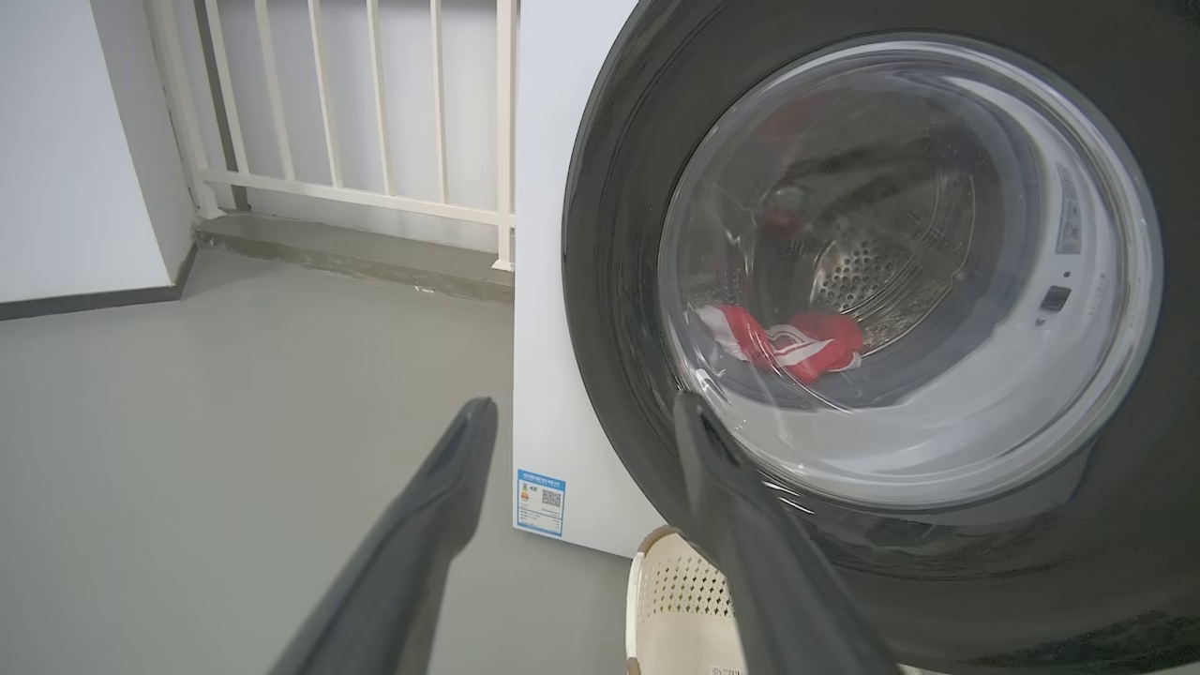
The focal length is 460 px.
What width must the gripper clear to close on the blue label sticker? Report lengths in millimetres. No need to be exact. Use a full sentence. Answer: The real width of the blue label sticker is roughly 56 millimetres.
What's the distance from my viewpoint to the white railing? Report lengths in millimetres. No need to be exact. Use a full sentence. Answer: The estimated depth of the white railing from the camera is 1178 millimetres.
